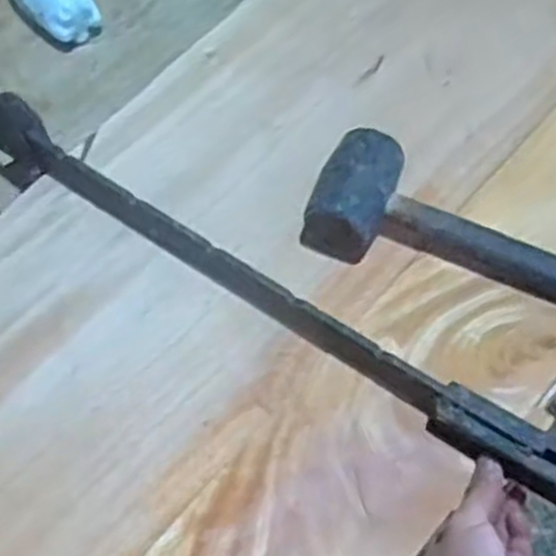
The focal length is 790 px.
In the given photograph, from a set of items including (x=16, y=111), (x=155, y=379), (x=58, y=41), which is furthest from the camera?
(x=58, y=41)

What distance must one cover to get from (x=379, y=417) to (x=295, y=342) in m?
0.09

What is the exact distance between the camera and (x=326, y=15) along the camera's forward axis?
0.80 m

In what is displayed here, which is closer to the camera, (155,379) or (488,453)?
(488,453)

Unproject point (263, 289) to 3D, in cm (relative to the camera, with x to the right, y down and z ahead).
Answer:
(-1.0, 1.1, 62.5)

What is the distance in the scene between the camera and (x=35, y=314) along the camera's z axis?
670mm

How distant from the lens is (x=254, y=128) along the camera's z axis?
29.12 inches

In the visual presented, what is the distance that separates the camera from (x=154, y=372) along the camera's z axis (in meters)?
0.64

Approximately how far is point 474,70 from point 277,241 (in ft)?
0.87

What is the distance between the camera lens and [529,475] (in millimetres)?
545

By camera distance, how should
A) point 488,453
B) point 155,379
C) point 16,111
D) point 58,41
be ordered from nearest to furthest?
point 488,453 → point 155,379 → point 16,111 → point 58,41

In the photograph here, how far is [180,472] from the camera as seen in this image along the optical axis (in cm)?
58.8

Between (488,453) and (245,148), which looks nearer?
(488,453)

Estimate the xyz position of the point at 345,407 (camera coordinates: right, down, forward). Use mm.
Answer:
(53, 101, 600)

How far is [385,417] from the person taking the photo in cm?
59.3

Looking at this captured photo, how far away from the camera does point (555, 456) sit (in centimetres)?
53.3

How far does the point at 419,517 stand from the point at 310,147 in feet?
1.15

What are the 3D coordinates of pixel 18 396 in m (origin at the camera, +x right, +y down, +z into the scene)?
(-0.205, 0.096, 0.633)

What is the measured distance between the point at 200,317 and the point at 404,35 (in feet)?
1.14

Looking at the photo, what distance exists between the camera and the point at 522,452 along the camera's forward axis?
1.772 feet

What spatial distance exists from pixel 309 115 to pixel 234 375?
0.865 ft

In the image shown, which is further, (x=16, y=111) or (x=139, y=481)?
(x=16, y=111)

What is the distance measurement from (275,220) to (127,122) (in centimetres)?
17.1
